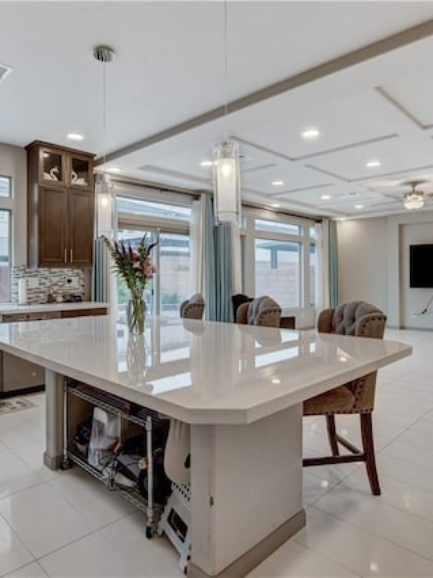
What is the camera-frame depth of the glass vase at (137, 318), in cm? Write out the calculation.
Edges: (136, 298), (136, 334)
Real span across the view ≈ 23.3 cm
Span in pixels = 334 − 298 = 36 px
Focal length ≈ 410 px
Distance from the camera = focal length × real span ÷ span in pixels = 410 × 23.3 ÷ 36 = 265.4 cm
